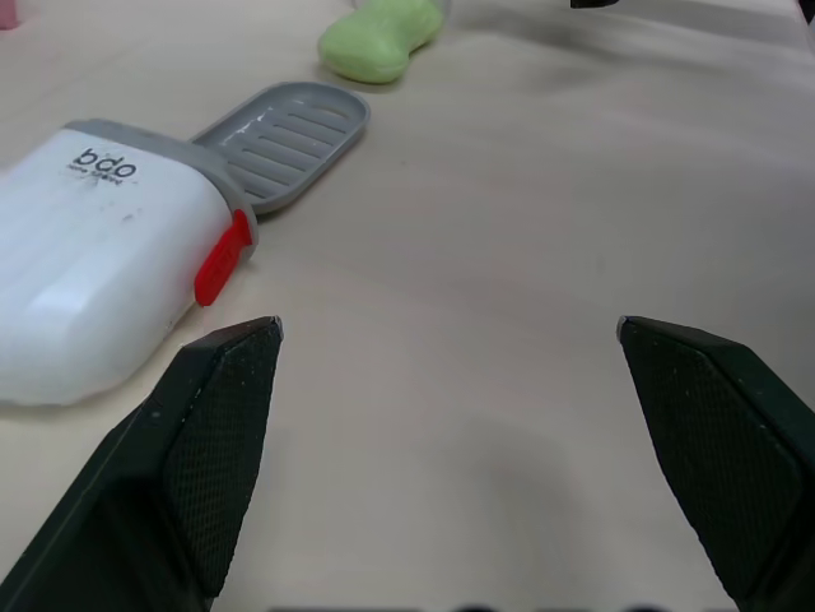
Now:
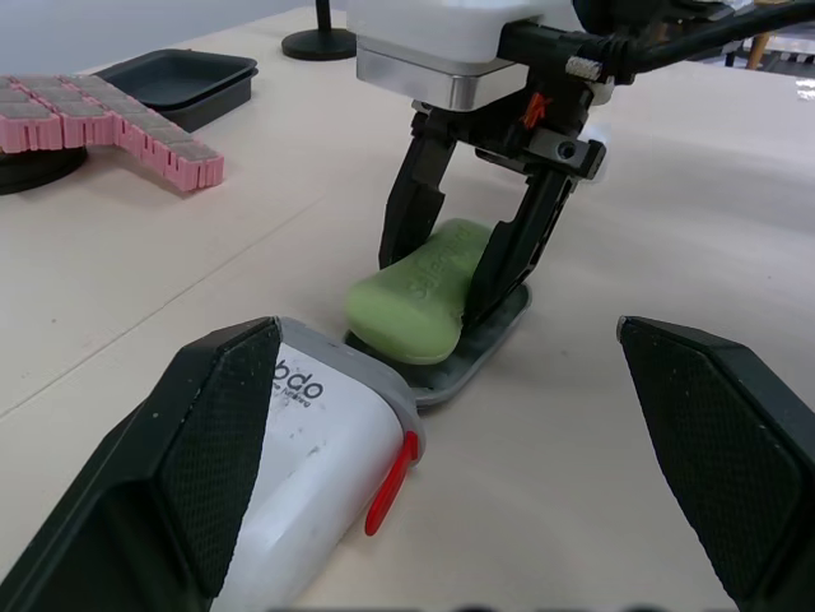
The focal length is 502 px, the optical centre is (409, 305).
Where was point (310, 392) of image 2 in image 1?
[121, 172]
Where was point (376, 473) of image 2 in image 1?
[204, 250]
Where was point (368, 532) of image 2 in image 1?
[201, 302]
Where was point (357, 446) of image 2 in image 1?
[178, 218]
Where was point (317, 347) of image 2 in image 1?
[130, 137]
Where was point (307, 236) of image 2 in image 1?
[129, 75]
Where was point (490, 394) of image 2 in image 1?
[331, 200]
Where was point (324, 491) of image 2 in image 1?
[142, 255]
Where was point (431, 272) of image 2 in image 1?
moved
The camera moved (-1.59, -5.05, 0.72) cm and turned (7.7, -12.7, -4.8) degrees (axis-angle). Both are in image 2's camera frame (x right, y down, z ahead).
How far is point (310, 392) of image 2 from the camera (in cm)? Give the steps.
Match in image 1: (121, 172)
Lens distortion: small
Corrected for the turn = (121, 172) rotated by (-7.7, 12.7, 4.8) degrees = (267, 234)
Parallax in y = 234 − 392 = -158 px
Pixels from centre = 234 − 305 = -71 px
Depth = (focal length × move down − pixels from centre × move ahead) / parallax = (502 × (-5.05) − (-71) × 0.72) / (-158) = (-2535.1 − (-51.12)) / (-158) = -2483.98 / (-158) = 15.7 cm
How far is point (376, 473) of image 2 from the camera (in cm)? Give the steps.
Match in image 1: (204, 250)
Lens distortion: small
Corrected for the turn = (204, 250) rotated by (-7.7, 12.7, 4.8) degrees = (328, 308)
Parallax in y = 308 − 473 = -165 px
Pixels from centre = 308 − 305 = 3 px
Depth = (focal length × move down − pixels from centre × move ahead) / parallax = (502 × (-5.05) − 3 × 0.72) / (-165) = (-2535.1 − 2.16) / (-165) = -2537.26 / (-165) = 15.4 cm
